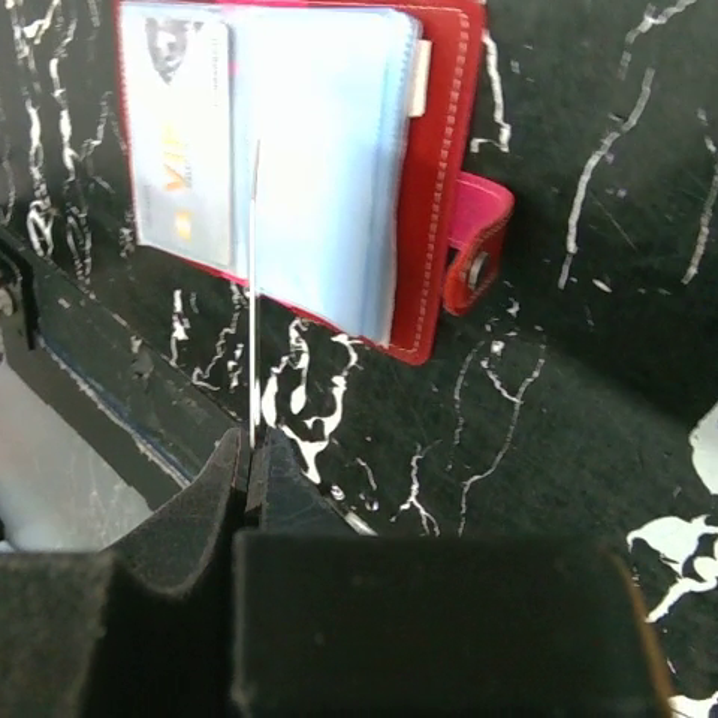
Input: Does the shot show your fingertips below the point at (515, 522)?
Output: no
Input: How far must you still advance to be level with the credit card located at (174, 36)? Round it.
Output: roughly 15 cm
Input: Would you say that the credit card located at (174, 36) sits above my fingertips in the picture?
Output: yes
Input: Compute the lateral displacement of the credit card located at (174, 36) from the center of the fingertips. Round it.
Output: 3 cm to the left
